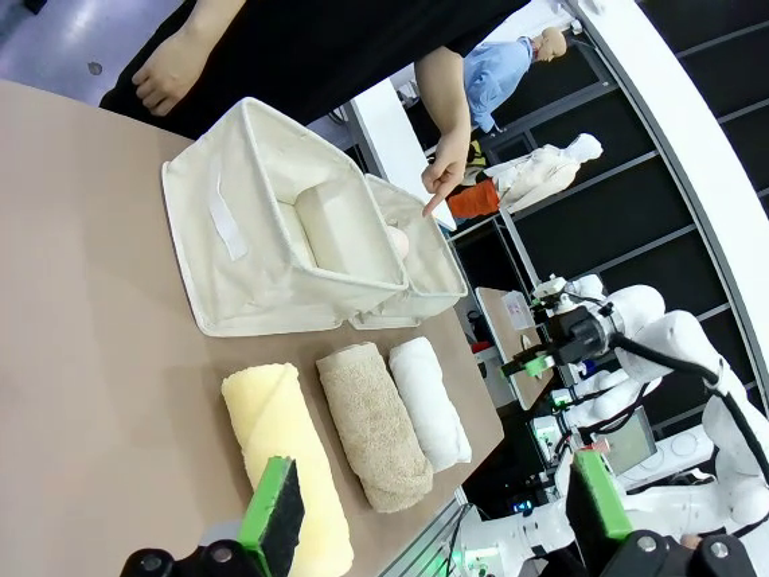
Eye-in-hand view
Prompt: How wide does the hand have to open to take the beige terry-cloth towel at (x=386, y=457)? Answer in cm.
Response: Roughly 8.8 cm.

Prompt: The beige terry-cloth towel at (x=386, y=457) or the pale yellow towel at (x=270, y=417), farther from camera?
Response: The beige terry-cloth towel is more distant.

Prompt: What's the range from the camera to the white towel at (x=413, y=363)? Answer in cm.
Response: About 77.8 cm from the camera.

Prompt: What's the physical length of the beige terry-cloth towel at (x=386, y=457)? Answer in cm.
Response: Estimated 20.4 cm.

